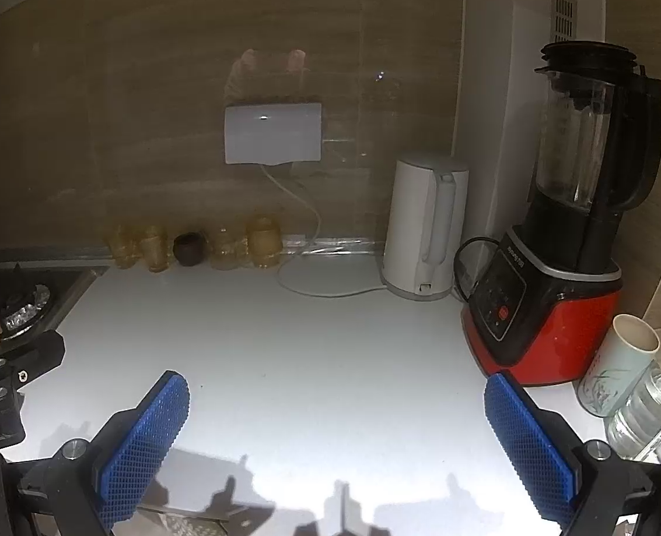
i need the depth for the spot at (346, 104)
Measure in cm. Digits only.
65.5
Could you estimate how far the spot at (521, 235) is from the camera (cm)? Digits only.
47.3
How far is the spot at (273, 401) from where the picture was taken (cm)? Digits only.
45.1
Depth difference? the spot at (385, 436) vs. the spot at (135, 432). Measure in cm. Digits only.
33.0
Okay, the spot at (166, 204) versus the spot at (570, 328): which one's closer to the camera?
spot at (570, 328)
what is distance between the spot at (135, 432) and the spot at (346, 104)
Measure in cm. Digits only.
68.9
